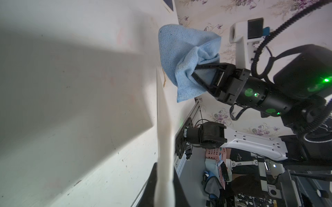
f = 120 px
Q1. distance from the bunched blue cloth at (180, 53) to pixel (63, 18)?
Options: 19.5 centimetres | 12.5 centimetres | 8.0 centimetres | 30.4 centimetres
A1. 19.5 centimetres

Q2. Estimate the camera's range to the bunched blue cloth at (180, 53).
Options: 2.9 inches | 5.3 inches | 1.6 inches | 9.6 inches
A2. 9.6 inches

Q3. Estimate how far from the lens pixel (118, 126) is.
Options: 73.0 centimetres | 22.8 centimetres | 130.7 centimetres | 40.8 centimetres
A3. 22.8 centimetres

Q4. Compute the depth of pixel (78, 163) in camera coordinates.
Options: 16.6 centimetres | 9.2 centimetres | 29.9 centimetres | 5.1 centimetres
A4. 16.6 centimetres

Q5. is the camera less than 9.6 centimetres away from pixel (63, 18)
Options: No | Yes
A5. No

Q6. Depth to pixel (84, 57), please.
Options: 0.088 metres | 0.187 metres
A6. 0.187 metres

